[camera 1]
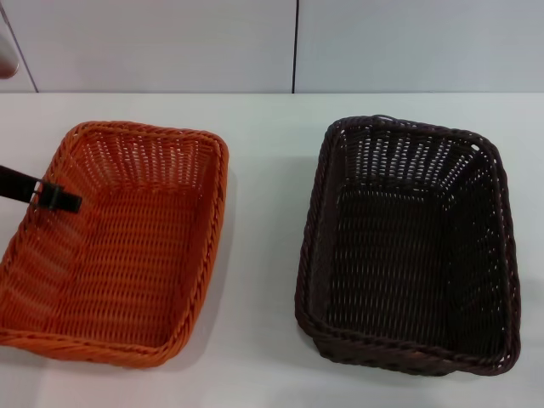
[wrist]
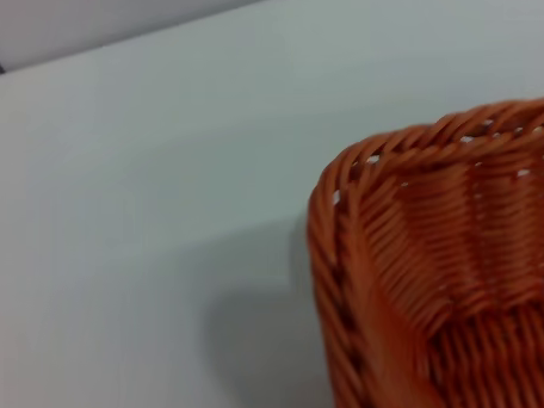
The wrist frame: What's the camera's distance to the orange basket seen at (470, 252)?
It's roughly 327 millimeters from the lens.
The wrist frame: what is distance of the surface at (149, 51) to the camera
Maybe 477 millimeters.
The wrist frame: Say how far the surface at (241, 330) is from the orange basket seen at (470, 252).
That's roughly 117 millimeters.
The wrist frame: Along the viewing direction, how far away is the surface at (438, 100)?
I'd say 422 millimeters.
